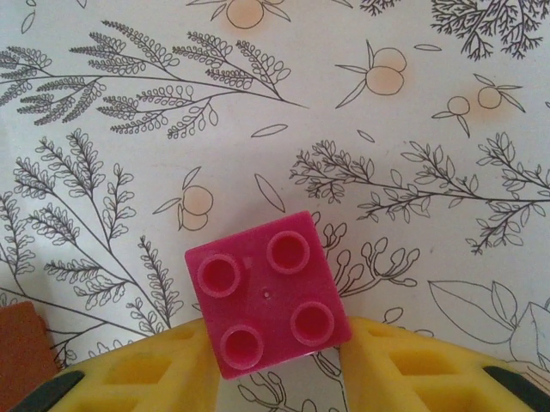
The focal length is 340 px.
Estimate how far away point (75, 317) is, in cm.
10.0
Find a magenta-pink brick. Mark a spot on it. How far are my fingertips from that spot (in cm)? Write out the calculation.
Where the fingertips would meet: at (281, 333), depth ≈ 9.3 cm
Magenta-pink brick: at (271, 308), depth ≈ 7.4 cm
Forward = object depth - fingertip depth = 7.4 - 9.3 = -1.9 cm
Right of the fingertips ≈ -0.2 cm
Down from the fingertips ≈ -1.3 cm
Total distance = √(forward² + right² + down²) = √((-1.9)² + (-0.2)² + (-1.3)²) = 2.3 cm
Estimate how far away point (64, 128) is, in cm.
10.5
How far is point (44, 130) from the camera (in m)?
0.105
